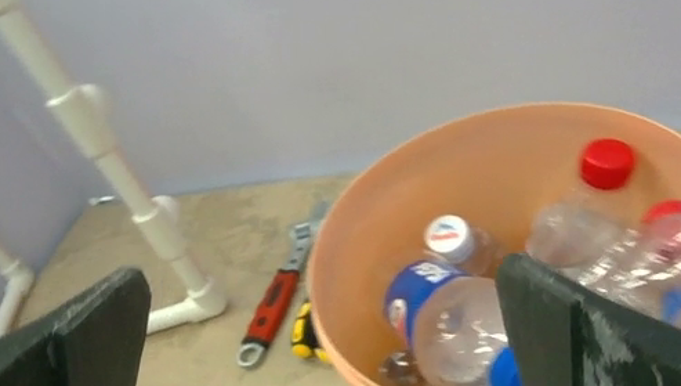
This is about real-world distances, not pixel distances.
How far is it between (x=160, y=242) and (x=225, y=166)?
289mm

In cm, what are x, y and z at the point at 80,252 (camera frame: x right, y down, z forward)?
(-44.4, 10.2, 100.2)

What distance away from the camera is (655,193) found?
1.218 feet

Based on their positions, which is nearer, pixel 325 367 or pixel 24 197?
pixel 325 367

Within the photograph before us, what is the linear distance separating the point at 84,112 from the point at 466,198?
0.36 meters

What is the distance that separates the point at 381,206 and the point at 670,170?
18.3cm

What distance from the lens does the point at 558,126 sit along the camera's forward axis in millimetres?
405

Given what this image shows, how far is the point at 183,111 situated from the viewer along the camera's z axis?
872 mm

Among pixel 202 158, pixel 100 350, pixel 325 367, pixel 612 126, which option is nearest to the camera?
pixel 100 350

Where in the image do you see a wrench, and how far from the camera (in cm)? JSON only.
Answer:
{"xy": [275, 300], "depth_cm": 71.1}

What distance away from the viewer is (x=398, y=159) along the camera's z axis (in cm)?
43.8

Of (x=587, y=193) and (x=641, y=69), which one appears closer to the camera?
(x=587, y=193)

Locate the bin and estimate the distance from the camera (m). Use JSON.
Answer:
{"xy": [511, 165], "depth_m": 0.435}

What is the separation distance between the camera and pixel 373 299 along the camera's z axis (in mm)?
426

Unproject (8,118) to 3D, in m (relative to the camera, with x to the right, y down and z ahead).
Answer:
(-0.545, -0.122, 0.967)

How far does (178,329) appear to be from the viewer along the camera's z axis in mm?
768

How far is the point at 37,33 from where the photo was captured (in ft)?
1.73

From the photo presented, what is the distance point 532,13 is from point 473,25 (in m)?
0.06

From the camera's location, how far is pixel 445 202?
1.494 ft
